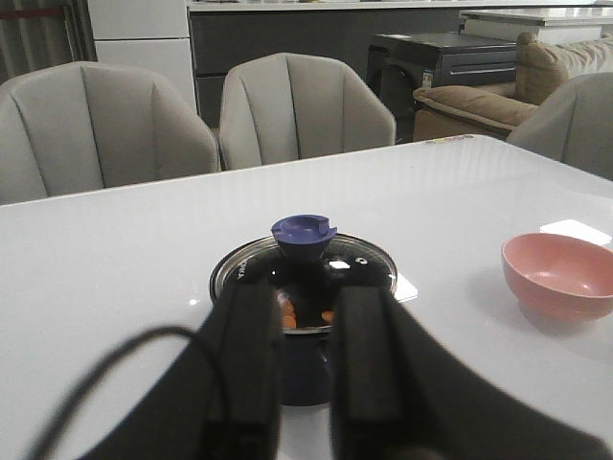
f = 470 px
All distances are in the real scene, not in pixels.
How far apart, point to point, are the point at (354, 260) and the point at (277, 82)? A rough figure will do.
Roughly 88 cm.
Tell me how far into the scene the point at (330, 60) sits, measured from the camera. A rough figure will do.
Around 130 cm.
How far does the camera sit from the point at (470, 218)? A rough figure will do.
75 cm.
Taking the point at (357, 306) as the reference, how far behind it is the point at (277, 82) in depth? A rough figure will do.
About 114 cm further away.
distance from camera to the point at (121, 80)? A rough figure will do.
Its depth is about 108 cm.
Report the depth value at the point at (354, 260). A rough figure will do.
Depth: 46 cm.
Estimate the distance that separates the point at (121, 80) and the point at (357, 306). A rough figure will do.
approx 112 cm
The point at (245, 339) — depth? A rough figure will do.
Maybe 9 cm.
